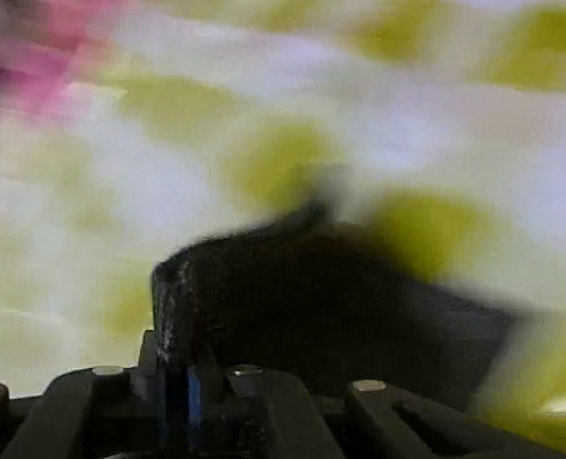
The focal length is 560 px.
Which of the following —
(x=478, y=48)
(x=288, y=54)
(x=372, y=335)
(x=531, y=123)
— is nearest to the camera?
(x=372, y=335)

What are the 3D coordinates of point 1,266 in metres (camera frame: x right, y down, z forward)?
(-0.262, 0.036, 0.485)

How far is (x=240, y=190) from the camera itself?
0.301 meters

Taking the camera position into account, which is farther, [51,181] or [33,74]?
[33,74]

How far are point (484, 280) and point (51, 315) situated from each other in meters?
0.285

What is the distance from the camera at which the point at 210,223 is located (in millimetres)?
298

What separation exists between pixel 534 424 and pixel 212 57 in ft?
1.130

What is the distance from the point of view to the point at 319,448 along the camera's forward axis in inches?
2.89

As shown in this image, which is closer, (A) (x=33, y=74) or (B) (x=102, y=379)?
(B) (x=102, y=379)

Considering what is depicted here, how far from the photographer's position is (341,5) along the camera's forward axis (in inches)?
13.47

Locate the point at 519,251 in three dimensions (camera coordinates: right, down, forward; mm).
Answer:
(81, 8, 181)

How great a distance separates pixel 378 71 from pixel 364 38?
0.034 meters

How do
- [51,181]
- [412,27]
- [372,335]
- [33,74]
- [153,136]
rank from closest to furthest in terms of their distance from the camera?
1. [372,335]
2. [412,27]
3. [153,136]
4. [51,181]
5. [33,74]

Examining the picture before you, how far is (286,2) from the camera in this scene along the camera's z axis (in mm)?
382

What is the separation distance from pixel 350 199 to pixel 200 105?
169 millimetres

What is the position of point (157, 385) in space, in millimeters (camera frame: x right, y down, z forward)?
(-22, 29, 99)

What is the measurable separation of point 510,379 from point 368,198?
110 mm

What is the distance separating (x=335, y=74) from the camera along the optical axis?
1.020 feet

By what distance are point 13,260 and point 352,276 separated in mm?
397

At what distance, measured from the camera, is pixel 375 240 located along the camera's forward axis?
0.227m

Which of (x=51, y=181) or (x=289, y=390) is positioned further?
(x=51, y=181)

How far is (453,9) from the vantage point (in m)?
0.280

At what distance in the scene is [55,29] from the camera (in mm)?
696
